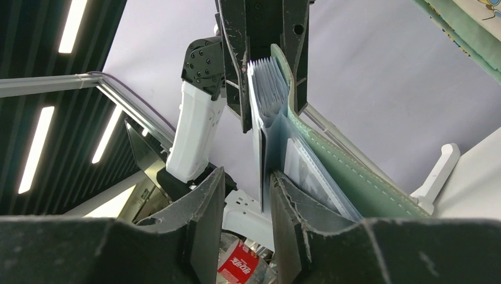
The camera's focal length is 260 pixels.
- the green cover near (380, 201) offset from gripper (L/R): right by 5.3 cm
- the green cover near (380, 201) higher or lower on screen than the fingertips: lower
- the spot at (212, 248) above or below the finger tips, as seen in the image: below
